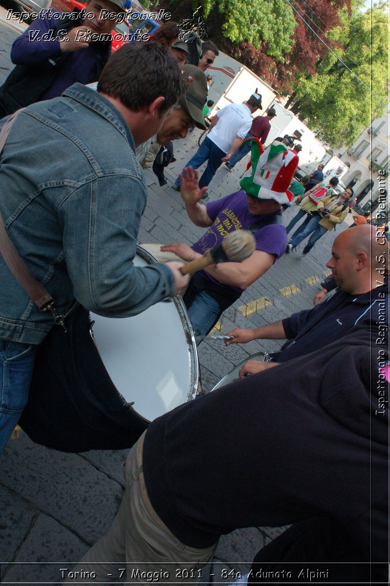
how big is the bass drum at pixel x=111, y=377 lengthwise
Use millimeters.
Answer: 621 mm end to end.
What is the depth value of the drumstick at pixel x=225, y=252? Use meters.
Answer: Estimated at 1.614 m.
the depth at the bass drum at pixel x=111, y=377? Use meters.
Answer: 1.679 m.
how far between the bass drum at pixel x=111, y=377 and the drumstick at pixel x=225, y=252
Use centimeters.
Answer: Close to 52.6 cm.
